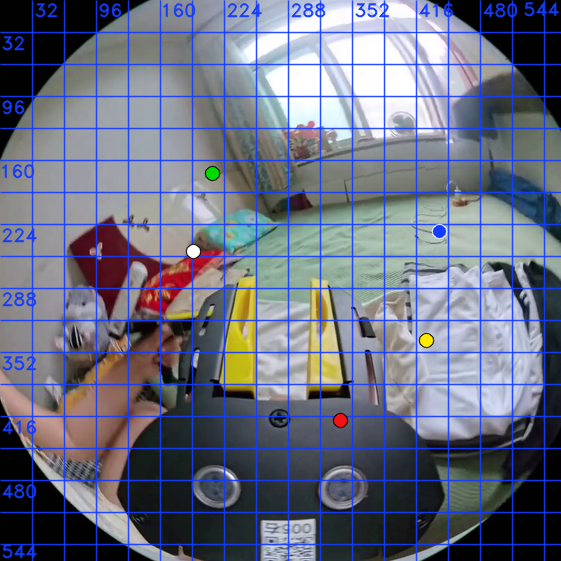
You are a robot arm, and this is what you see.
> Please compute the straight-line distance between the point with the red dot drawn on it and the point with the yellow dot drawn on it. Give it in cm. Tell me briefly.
Close to 24.3 centimeters.
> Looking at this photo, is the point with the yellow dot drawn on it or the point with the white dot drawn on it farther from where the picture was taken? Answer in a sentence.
The point with the white dot drawn on it lies farther out.
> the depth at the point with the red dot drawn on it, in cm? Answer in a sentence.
It's about 4.2 centimeters away.
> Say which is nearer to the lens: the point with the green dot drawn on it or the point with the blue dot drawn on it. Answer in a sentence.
That's the point with the blue dot drawn on it.
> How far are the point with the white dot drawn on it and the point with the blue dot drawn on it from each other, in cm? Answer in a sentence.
They're about 127.4 centimeters apart.
